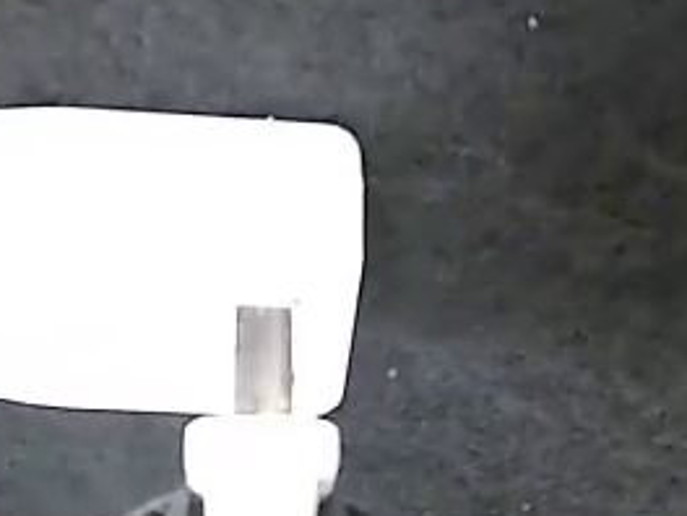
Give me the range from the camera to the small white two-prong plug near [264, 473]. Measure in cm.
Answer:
12.5 centimeters
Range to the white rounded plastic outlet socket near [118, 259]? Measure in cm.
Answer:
12.3 centimeters
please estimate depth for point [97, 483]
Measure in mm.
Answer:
169 millimeters
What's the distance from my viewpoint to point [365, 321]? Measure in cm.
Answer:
14.5 centimeters
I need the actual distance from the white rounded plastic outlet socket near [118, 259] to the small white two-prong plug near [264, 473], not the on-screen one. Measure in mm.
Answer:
27 millimeters
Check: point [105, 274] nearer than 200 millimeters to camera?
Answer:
Yes
